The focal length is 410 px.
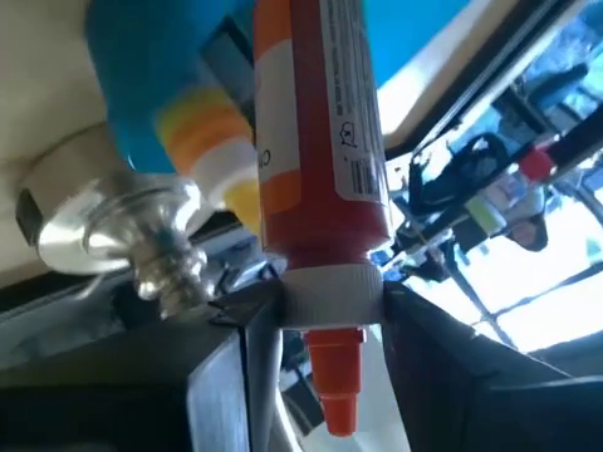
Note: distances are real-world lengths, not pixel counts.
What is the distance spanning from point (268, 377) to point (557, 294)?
12.769ft

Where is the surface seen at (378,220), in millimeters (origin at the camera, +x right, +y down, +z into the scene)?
(19, -1, 100)

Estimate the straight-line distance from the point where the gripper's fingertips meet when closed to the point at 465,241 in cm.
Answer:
265.8

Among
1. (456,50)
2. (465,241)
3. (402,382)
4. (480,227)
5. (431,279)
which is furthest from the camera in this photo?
(431,279)

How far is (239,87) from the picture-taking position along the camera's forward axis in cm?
15.7

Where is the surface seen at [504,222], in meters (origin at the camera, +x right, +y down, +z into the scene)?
(1.094, -0.017, 2.209)

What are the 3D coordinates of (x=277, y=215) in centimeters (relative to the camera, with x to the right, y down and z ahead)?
(-0.6, -0.3, 10.1)

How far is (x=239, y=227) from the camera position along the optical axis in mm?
424

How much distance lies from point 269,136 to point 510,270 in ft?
12.63

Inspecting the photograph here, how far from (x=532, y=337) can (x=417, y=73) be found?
3.77 metres

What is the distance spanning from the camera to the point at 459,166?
2917 mm

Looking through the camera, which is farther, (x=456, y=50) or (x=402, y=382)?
(x=456, y=50)

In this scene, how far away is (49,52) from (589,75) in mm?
3507

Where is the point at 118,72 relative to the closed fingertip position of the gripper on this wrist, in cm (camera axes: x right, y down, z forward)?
(-8.2, -8.0, 5.1)

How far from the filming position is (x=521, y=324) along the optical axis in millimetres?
3510

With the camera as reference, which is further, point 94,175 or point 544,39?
point 544,39

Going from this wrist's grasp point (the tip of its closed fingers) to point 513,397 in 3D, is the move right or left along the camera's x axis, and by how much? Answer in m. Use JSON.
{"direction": "right", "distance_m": 0.017}

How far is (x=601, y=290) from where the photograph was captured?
3152mm

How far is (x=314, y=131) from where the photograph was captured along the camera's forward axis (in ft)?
0.33

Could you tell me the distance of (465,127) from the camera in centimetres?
58.7

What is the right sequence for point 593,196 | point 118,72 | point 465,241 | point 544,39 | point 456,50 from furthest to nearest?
1. point 593,196
2. point 465,241
3. point 544,39
4. point 456,50
5. point 118,72

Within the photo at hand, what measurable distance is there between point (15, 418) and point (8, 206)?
0.25 metres

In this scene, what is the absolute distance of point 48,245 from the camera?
234 mm

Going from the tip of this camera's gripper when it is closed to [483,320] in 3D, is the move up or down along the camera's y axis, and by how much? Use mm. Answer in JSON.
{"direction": "down", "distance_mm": 832}

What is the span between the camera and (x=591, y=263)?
3167 mm

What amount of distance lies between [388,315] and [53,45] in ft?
0.59

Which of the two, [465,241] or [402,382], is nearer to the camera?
[402,382]
